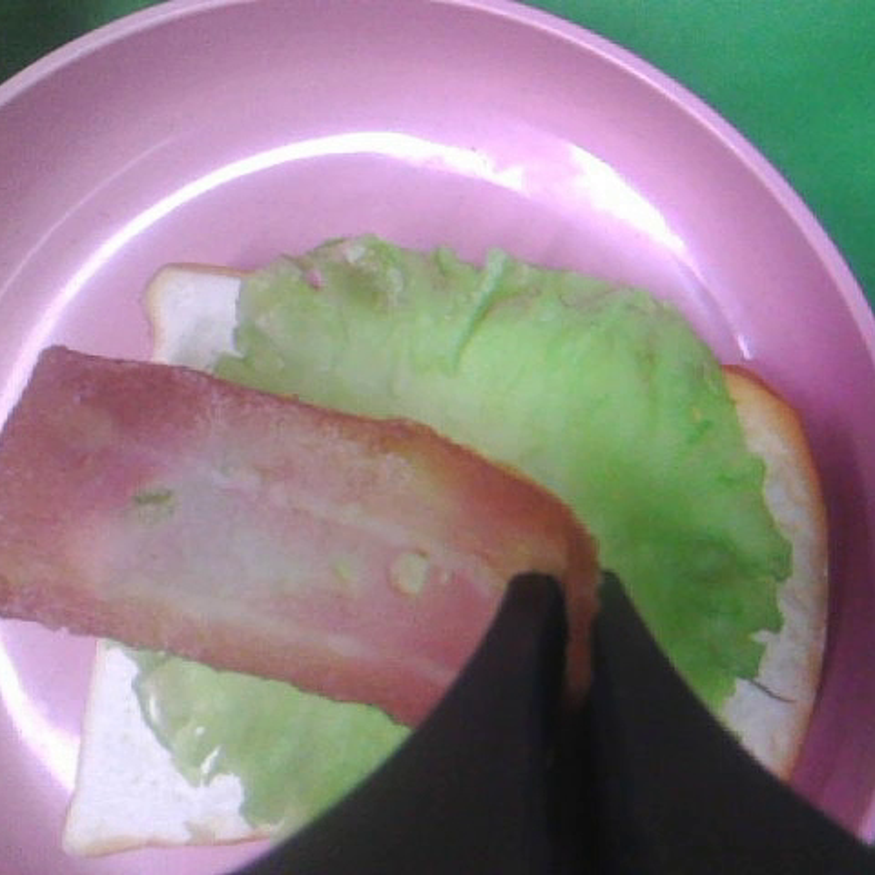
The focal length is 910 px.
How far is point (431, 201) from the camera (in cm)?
18.7
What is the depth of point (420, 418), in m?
0.17
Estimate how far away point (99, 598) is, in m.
0.12
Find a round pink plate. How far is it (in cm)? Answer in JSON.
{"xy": [223, 132], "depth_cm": 18.7}
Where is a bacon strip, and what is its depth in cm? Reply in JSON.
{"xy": [183, 511], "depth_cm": 12.1}
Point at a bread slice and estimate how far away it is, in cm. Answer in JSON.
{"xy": [133, 801], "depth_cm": 16.6}
